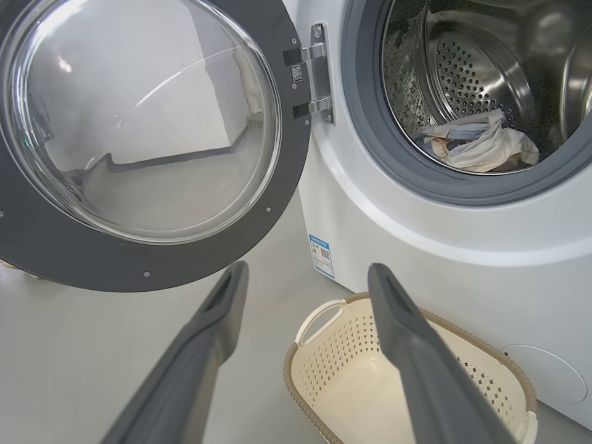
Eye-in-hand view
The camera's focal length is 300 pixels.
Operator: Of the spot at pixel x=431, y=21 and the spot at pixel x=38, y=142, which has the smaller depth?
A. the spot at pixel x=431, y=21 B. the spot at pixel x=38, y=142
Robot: B. the spot at pixel x=38, y=142
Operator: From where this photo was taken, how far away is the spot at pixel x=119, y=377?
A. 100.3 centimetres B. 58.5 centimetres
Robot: B. 58.5 centimetres
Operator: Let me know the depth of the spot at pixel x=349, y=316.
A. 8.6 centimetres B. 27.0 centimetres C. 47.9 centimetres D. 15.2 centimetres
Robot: C. 47.9 centimetres
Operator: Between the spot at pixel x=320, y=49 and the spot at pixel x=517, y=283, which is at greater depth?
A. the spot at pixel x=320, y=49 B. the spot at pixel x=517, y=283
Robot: A. the spot at pixel x=320, y=49
